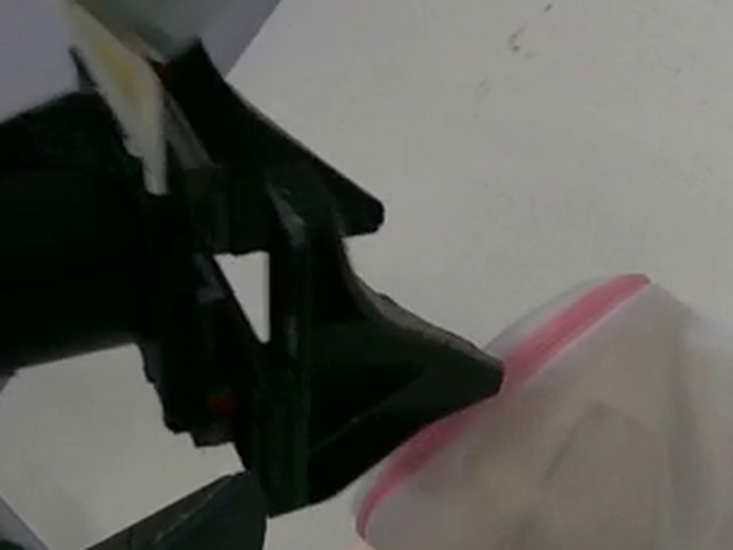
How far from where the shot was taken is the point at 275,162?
0.323 m

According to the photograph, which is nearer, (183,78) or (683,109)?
(183,78)

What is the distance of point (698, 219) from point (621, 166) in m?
0.069

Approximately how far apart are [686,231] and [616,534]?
21.9 centimetres

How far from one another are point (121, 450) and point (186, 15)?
536 millimetres

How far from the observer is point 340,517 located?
0.538 metres

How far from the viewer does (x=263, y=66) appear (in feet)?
2.776

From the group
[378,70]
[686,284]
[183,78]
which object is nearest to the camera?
[183,78]

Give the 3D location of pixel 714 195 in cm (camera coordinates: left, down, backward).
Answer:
(-18.6, -4.3, -49.0)

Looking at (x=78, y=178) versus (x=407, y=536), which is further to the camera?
(x=407, y=536)

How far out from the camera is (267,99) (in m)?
0.815

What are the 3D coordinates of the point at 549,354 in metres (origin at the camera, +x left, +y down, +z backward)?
(-0.064, 0.028, -0.329)

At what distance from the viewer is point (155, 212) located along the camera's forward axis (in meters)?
0.234

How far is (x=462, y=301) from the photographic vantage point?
563 millimetres

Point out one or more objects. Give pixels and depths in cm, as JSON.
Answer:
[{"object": "blurred pale mass", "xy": [652, 476], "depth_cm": 32.9}, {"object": "bag", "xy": [592, 548], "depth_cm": 32.3}]

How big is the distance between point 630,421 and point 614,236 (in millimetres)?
206

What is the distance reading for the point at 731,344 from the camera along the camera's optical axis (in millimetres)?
438

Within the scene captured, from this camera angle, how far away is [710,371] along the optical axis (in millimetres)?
366
